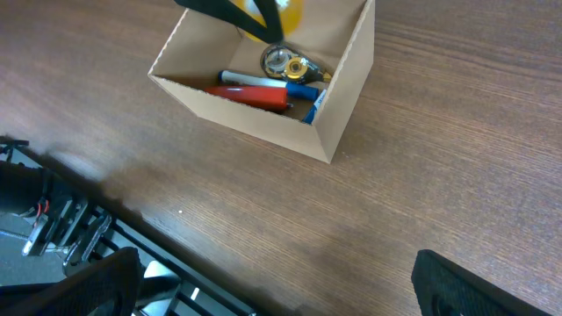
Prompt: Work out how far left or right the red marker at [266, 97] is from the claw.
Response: left by 0.015m

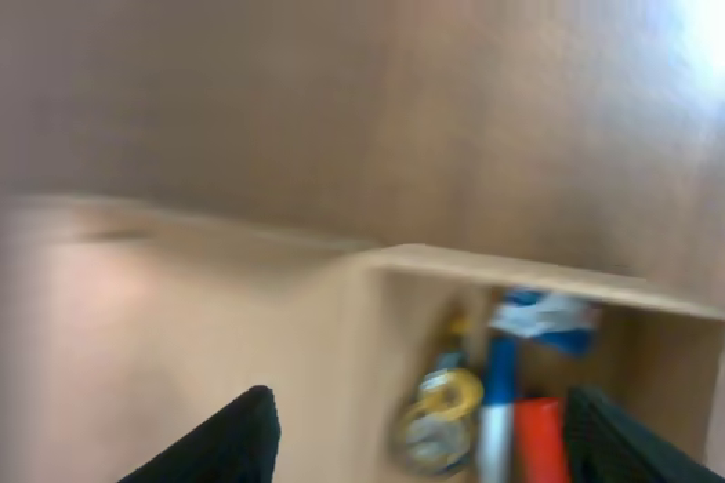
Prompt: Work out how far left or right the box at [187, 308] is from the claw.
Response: left by 0.113m

